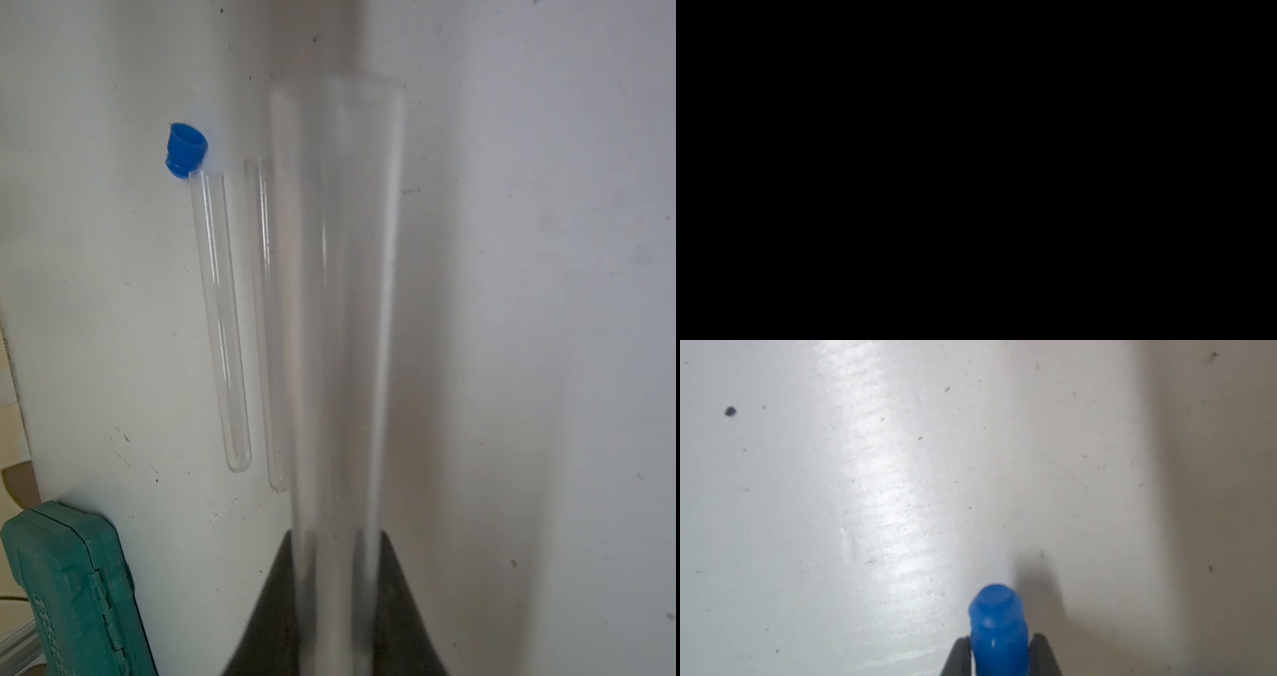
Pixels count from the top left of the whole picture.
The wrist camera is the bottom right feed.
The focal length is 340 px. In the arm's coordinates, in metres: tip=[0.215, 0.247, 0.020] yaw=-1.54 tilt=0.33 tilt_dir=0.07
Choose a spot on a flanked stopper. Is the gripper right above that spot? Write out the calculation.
Flanked stopper: at (997, 614)
Where the gripper would land: (994, 658)
Error right in the image ≈ 0.000 m
Error up in the image ≈ 0.015 m
Image right, in the arm's axes = (cos(yaw), sin(yaw)) = (cos(-1.54), sin(-1.54)) = (0.031, -1.000)
Image up, in the arm's axes = (-sin(yaw), cos(yaw)) = (1.000, 0.031)
Move = error right × image right + error up × image up = 0.000 × (0.031, -1.000) + 0.015 × (1.000, 0.031) = (0.015, 0.000) m
Target = tip + move = (0.215, 0.247) + (0.015, 0.000) = (0.230, 0.247) m
Distance to move = √(0.015² + 0.000²) = 0.015 m
Lined up (within 0.02 m)? 0.015 < 0.02, so yes
